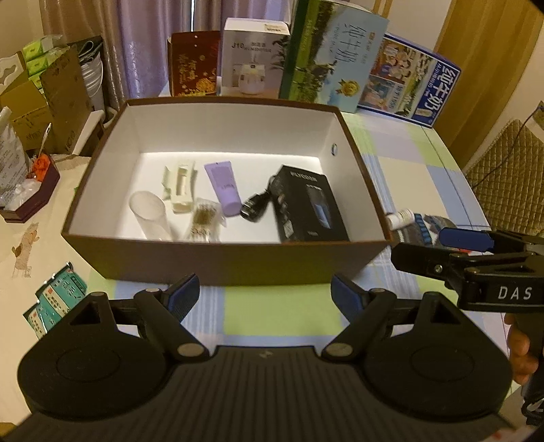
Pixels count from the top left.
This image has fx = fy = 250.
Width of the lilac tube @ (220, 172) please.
3.1 centimetres.

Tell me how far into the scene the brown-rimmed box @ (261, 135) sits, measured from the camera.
40.6 centimetres.

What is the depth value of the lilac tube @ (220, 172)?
38.9 centimetres.

